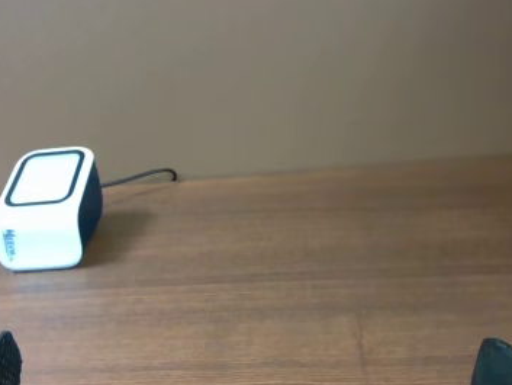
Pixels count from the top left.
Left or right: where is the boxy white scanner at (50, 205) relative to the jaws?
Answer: left
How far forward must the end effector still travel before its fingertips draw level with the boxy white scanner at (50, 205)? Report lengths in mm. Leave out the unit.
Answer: 343
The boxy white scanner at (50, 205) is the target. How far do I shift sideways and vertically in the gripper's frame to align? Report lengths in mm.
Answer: left 197, down 139
